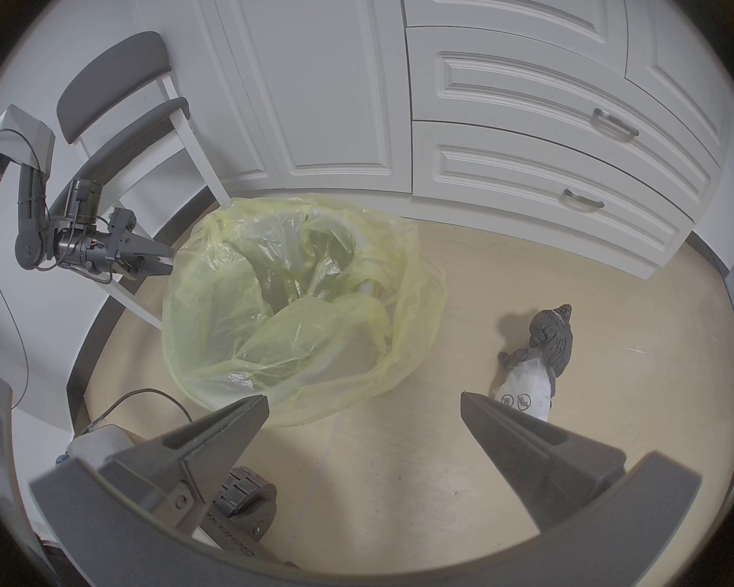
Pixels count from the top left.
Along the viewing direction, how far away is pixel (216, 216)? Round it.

Around 9 inches.

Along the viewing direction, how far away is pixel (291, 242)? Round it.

Around 9 inches.

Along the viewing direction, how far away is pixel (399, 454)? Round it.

Around 11 inches.

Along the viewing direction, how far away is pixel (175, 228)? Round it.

Around 28 inches.

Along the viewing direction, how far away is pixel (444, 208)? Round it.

Around 20 inches.

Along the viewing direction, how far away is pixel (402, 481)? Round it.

Around 10 inches.

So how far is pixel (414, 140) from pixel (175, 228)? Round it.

Around 41 inches.

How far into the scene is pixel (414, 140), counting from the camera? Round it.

Around 15 inches.

